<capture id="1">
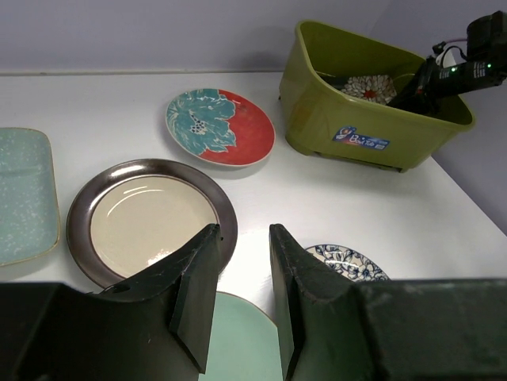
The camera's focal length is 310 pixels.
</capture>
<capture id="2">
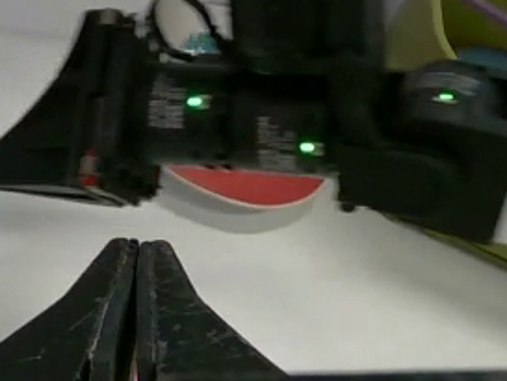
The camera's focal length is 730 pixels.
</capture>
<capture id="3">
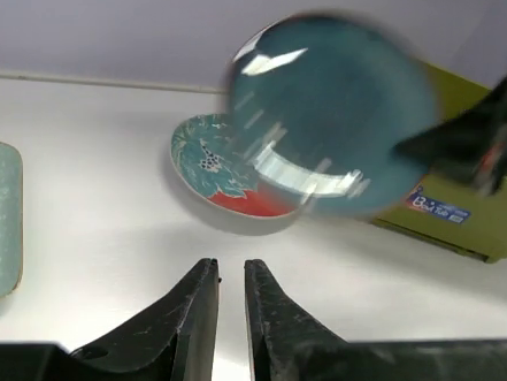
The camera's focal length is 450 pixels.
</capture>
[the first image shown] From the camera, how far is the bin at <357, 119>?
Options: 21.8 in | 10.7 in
21.8 in
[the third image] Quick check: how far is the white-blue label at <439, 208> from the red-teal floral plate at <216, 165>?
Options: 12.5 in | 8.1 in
12.5 in
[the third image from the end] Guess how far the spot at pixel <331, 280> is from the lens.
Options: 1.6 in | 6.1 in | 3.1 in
3.1 in
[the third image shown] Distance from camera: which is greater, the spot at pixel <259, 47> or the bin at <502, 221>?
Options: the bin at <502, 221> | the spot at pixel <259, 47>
the bin at <502, 221>
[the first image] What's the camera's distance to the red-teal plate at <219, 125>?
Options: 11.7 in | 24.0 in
24.0 in
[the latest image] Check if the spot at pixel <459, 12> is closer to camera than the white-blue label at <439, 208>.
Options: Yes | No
No
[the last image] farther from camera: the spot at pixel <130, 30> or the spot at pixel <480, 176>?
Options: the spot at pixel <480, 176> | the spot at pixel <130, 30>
the spot at pixel <130, 30>
